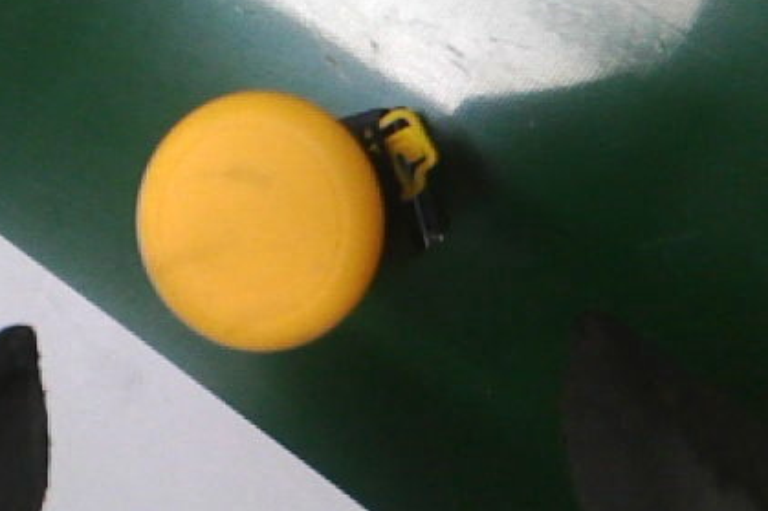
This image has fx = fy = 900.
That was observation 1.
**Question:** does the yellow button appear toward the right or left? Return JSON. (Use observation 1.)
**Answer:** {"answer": "left"}

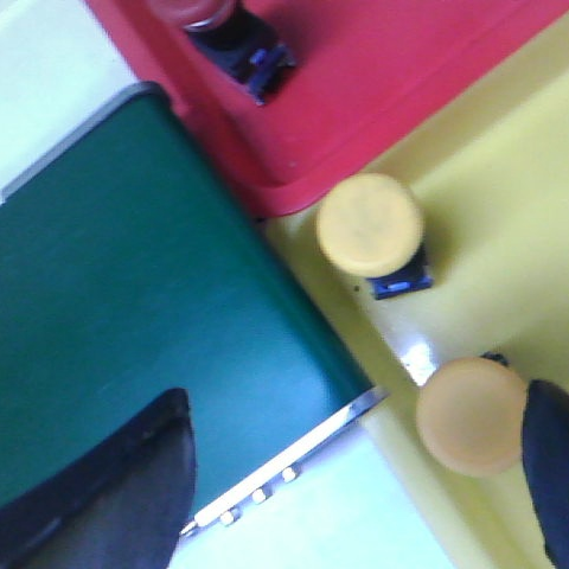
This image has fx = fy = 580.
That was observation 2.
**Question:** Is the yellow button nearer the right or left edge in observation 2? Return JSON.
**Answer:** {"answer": "right"}

